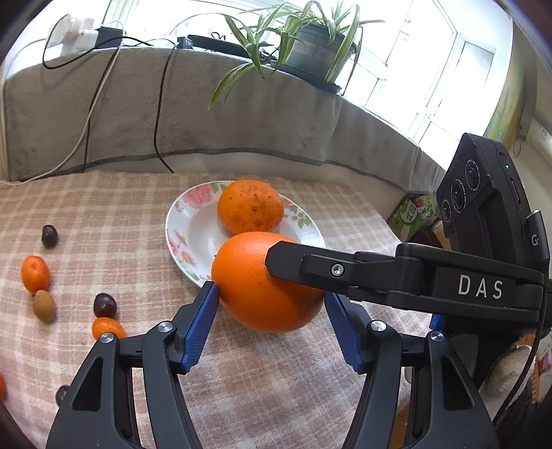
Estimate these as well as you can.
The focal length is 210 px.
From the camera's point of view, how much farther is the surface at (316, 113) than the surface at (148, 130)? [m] 0.076 metres
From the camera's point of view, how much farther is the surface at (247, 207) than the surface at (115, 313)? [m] 0.085 metres
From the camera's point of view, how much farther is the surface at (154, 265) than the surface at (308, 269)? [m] 0.098 metres
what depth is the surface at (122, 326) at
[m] 0.126 metres
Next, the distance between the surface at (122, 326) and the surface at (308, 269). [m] 0.153 metres
